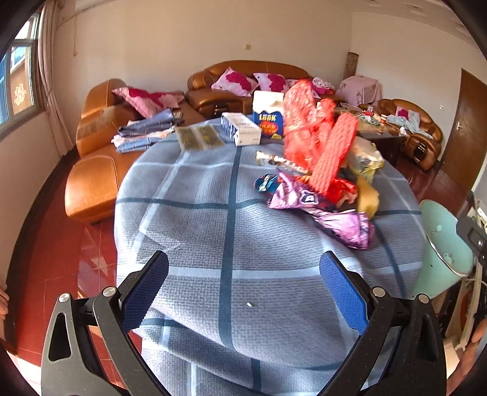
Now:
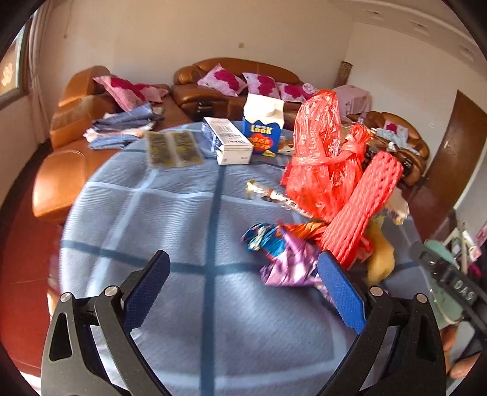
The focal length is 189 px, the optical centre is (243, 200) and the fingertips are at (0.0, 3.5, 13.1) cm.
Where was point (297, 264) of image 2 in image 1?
[291, 192]
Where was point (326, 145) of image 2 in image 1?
[305, 116]
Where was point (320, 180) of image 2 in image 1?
[304, 140]
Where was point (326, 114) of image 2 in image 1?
[303, 96]
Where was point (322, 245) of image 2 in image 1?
[309, 182]
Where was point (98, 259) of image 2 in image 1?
[149, 204]
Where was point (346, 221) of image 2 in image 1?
[324, 162]
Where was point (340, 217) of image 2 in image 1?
[319, 161]
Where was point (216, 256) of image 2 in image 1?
[236, 197]
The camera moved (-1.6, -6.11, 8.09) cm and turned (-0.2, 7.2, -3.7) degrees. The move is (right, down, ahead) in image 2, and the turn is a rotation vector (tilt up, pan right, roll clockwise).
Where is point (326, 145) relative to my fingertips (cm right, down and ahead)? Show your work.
Match in image 1: (305, 116)
Lens distortion: large, but it has little effect on this depth
With the camera's turn undone = (305, 116) rotated by (0.2, -7.2, 3.7) degrees = (285, 121)
Disparity in x = 285 − 326 = -41 px
Pixels from centre = 285 − 243 = 42 px
Depth = (focal length × move right − pixels from centre × move ahead) ÷ disparity = (189 × (-1.6) − 42 × 8.09) ÷ (-41) = (-302.4 − 339.78) ÷ (-41) = -642.18 ÷ (-41) = 15.7 cm
Right of the camera ≈ 7.6 cm
Down from the camera ≈ -5.1 cm
Offset = (right, down, depth) − fingertips = (7.6, -5.1, 15.7) − (0.0, 3.5, 13.1) = (7.6, -8.6, 2.6) cm
Between the fingers? no
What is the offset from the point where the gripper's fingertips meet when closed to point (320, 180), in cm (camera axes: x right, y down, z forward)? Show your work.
Match in image 1: (304, 140)
Lens distortion: small
With the camera's turn undone = (304, 140) rotated by (0.2, -7.2, 3.7) degrees = (282, 144)
Disparity in x = 282 − 320 = -38 px
Pixels from centre = 282 − 243 = 39 px
Depth = (focal length × move right − pixels from centre × move ahead) ÷ disparity = (189 × (-1.6) − 39 × 8.09) ÷ (-38) = (-302.4 − 315.51) ÷ (-38) = -617.91 ÷ (-38) = 16.3 cm
Right of the camera ≈ 7.0 cm
Down from the camera ≈ -1.8 cm
Offset = (right, down, depth) − fingertips = (7.0, -1.8, 16.3) − (0.0, 3.5, 13.1) = (7.0, -5.3, 3.2) cm
Between the fingers? no
